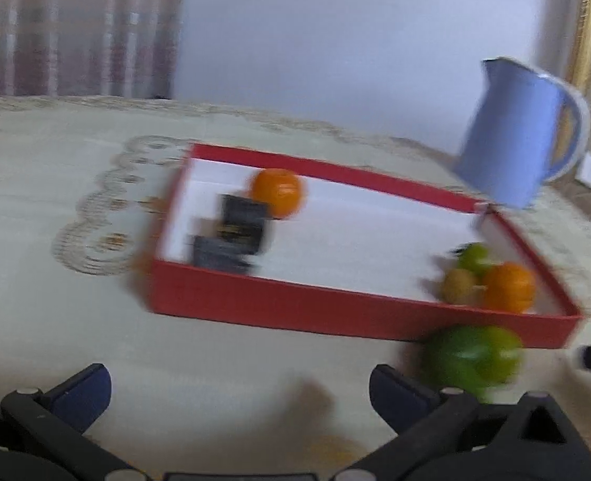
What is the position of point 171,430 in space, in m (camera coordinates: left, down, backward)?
(0.047, 0.074, -0.135)

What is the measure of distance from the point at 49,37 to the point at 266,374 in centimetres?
94.9

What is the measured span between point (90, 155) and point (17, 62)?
66.4cm

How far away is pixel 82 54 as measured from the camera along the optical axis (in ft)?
2.72

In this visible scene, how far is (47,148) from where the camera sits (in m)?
0.35

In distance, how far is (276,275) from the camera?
9.59 inches

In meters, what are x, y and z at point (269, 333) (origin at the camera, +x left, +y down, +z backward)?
(0.013, 0.048, -0.200)

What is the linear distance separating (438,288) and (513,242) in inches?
5.18

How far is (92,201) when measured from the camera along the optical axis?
10.84 inches

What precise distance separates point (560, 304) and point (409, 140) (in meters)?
0.54

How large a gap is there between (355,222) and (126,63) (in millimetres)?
1076

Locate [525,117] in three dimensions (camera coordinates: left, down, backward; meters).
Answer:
(-0.362, -0.195, -0.514)

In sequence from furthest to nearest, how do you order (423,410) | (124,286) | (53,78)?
(53,78) > (124,286) > (423,410)

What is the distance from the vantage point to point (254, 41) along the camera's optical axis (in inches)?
44.71

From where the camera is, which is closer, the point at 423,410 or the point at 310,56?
the point at 423,410

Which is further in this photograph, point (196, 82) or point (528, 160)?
point (196, 82)

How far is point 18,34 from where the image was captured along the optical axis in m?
0.66

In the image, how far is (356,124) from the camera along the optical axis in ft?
3.93

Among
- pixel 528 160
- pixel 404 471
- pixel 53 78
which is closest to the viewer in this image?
pixel 404 471

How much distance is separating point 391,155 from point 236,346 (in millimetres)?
487

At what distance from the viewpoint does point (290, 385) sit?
0.564ft

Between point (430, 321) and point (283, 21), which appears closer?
point (430, 321)

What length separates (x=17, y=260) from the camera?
0.639 ft
